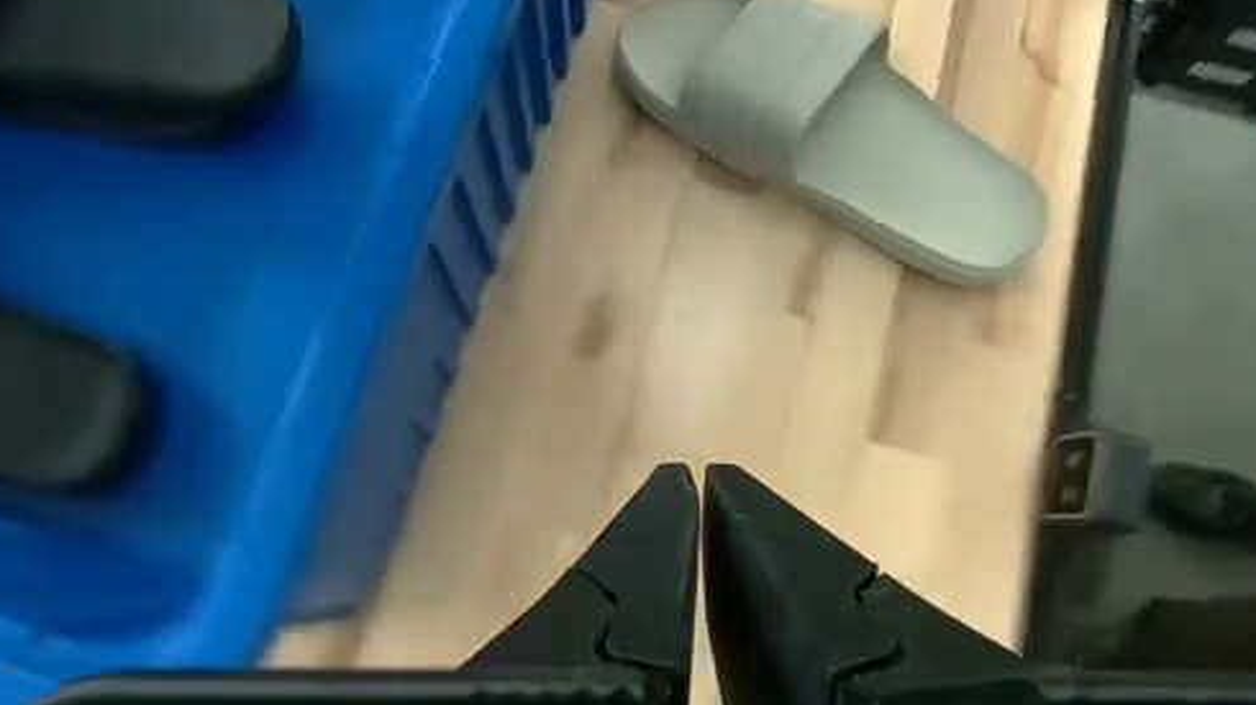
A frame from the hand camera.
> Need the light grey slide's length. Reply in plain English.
Maybe 254 mm.
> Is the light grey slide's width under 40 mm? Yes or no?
No
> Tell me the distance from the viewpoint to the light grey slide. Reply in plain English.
Around 431 mm.
